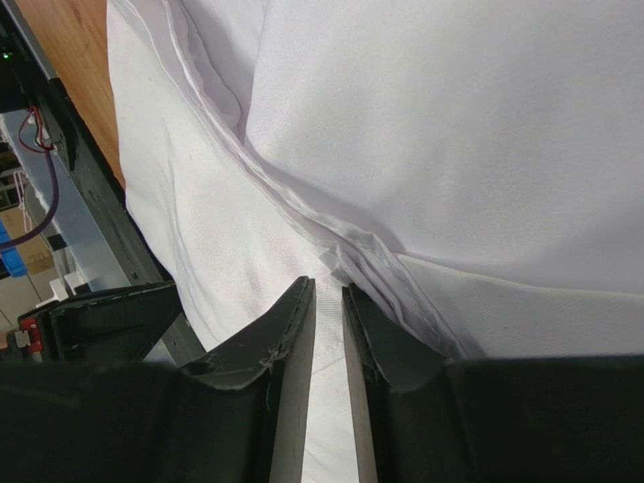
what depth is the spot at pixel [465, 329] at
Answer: 117 mm.
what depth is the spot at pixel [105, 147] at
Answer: 344 mm.
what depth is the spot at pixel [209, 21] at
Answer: 154 mm.
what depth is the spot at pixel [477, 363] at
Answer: 34 mm.
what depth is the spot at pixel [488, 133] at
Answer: 90 mm.
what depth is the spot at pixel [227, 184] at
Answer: 184 mm.
